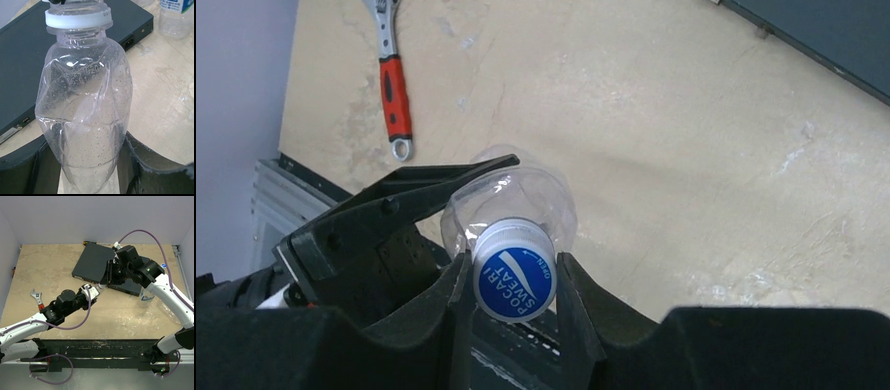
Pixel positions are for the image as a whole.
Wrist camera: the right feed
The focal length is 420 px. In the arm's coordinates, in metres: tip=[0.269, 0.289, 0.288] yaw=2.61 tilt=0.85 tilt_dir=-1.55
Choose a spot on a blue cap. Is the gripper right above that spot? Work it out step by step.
Blue cap: pixel (515, 285)
Where the gripper would land: (672, 191)
Error right in the image ≈ 0.010 m (measured parallel to the ground, though from here the point appears left of the landing spot)
Error up in the image ≈ 0.000 m
Image right, in the arm's axes = (cos(yaw), sin(yaw)) = (cos(2.61), sin(2.61)) = (-0.862, 0.507)
Image up, in the arm's axes = (-sin(yaw), cos(yaw)) = (-0.507, -0.862)
Move = error right × image right + error up × image up = 0.010 × (-0.862, 0.507) + 0.000 × (-0.507, -0.862) = (-0.009, 0.005) m
Goal = tip + move = (0.269, 0.289) + (-0.009, 0.005) = (0.260, 0.294) m
Length of the move = √((-0.009)² + 0.005²) = 0.010 m
Lined up (within 0.02 m)? 0.010 < 0.02, so yes
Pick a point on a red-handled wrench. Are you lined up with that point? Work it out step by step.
Red-handled wrench: pixel (395, 90)
Where the gripper would land: (672, 191)
Error right in the image ≈ -0.329 m
Error up in the image ≈ 0.114 m
Image right, in the arm's axes = (cos(yaw), sin(yaw)) = (cos(2.61), sin(2.61)) = (-0.862, 0.507)
Image up, in the arm's axes = (-sin(yaw), cos(yaw)) = (-0.507, -0.862)
Move = error right × image right + error up × image up = -0.329 × (-0.862, 0.507) + 0.114 × (-0.507, -0.862) = (0.226, -0.265) m
Goal = tip + move = (0.269, 0.289) + (0.226, -0.265) = (0.495, 0.024) m
Length of the move = √(0.226² + (-0.265)²) = 0.348 m
Lined up (within 0.02 m)? 0.348 ≥ 0.02, so no
